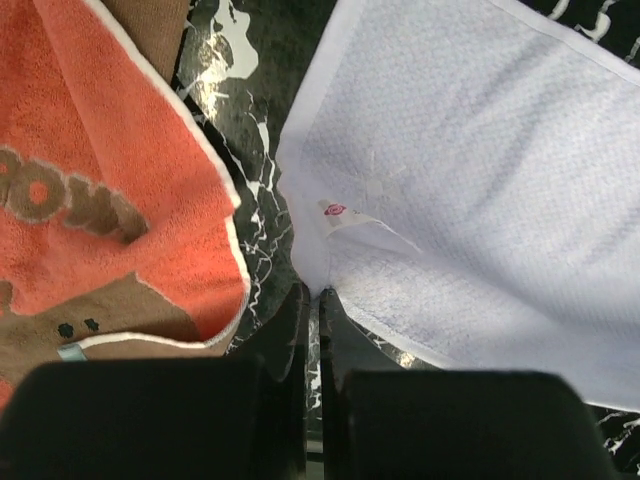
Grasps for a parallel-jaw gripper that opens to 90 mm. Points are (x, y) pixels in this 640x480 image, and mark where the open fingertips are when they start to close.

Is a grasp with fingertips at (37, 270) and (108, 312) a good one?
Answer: No

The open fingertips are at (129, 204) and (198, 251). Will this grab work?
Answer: Yes

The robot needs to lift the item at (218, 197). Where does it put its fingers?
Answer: [[102, 214], [168, 264]]

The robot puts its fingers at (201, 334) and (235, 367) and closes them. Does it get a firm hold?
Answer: No

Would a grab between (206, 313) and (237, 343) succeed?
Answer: Yes

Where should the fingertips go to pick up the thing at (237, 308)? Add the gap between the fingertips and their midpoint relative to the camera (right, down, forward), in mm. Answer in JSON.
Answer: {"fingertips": [[202, 312], [239, 344]], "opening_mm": 41, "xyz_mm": [-69, 59, 270]}

